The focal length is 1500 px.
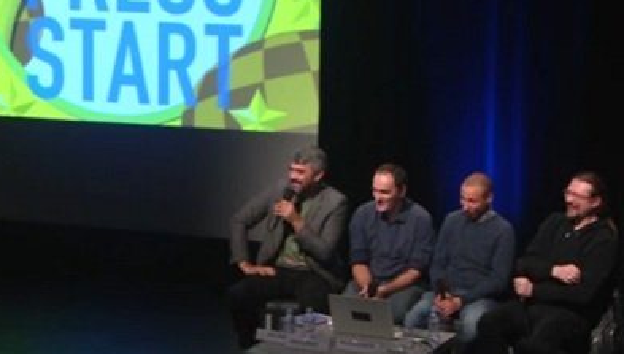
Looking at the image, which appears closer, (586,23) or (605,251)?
(605,251)

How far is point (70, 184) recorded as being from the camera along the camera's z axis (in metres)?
8.57

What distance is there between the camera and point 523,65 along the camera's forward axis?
24.2ft

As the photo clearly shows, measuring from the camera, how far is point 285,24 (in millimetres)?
7857

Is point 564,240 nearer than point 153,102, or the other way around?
point 564,240

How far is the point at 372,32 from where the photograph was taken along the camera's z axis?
767 cm

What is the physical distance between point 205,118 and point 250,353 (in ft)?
8.98

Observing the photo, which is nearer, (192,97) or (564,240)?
(564,240)

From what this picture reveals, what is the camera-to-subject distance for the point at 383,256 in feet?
21.4

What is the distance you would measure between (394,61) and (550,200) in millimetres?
1059

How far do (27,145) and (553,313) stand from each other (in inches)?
147

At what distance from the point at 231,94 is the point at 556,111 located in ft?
5.81

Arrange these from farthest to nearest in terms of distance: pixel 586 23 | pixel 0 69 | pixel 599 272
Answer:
1. pixel 0 69
2. pixel 586 23
3. pixel 599 272

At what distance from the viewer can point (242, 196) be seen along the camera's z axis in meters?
8.13

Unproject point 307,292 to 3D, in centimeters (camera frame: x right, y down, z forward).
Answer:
(-2, 51, 655)

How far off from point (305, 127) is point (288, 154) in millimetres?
191

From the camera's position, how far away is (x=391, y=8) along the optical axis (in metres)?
7.59

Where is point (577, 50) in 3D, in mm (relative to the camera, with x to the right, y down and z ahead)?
(1281, -614, 7258)

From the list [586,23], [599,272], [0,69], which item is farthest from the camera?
[0,69]

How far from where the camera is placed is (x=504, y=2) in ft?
24.3

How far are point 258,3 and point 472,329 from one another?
2514 mm

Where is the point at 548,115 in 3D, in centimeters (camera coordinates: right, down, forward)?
(116, -30, 737)

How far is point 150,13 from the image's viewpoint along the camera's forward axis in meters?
8.09
